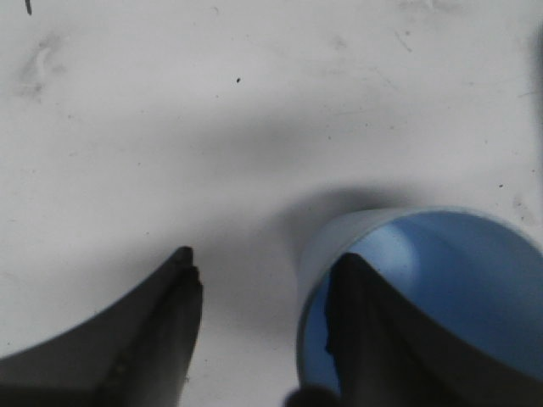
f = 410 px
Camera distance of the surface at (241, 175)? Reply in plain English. Along the camera's viewing axis, the surface at (241, 175) is 0.186 metres out.
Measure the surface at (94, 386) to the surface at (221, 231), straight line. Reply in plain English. Taking depth into account, the surface at (94, 386) and the surface at (221, 231) are 0.128 metres apart.
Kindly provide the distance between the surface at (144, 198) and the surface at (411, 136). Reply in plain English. The surface at (144, 198) and the surface at (411, 136) are 0.123 metres apart.
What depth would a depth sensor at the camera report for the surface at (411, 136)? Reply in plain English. The depth of the surface at (411, 136) is 0.191 metres.
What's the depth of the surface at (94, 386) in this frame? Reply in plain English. The range from the camera to the surface at (94, 386) is 0.059 metres.
